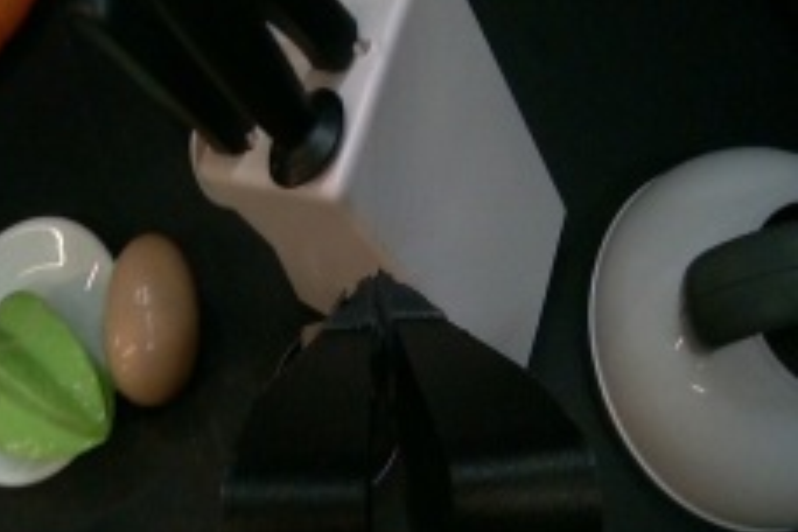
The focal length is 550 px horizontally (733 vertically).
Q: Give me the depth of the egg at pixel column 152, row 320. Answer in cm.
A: 22.3
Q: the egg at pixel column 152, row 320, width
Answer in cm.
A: 3.6
